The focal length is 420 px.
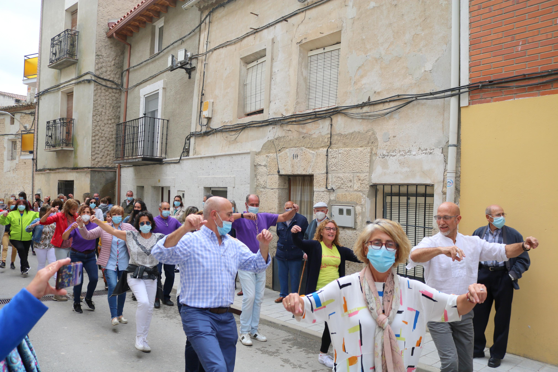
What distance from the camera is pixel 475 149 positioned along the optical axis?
548 cm

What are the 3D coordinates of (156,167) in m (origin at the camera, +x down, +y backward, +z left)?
(-0.57, -12.76, 3.74)

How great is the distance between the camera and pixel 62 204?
853 centimetres

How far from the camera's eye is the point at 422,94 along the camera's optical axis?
6.12 metres

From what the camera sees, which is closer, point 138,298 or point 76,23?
point 138,298

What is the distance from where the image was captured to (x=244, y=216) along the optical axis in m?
5.02

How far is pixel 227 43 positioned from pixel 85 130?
27.3ft

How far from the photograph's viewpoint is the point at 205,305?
10.8ft

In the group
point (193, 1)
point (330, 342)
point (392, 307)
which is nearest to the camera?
point (392, 307)

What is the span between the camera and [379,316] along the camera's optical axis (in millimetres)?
2260

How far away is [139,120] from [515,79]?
1133cm

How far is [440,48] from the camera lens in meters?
5.96

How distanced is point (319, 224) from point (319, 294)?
9.29ft

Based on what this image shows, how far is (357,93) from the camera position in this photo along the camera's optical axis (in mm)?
7113

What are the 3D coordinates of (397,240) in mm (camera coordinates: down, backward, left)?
(327, -2498, -703)

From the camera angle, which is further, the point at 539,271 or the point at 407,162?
the point at 407,162

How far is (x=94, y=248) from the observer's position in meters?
6.81

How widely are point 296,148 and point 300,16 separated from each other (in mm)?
2638

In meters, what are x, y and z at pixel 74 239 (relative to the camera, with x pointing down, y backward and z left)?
(0.87, -6.76, 3.30)

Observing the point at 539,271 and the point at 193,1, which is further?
the point at 193,1

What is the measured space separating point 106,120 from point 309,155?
1077cm

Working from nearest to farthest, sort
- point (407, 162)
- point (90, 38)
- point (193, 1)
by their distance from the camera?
1. point (407, 162)
2. point (193, 1)
3. point (90, 38)

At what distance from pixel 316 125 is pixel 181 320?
16.9ft
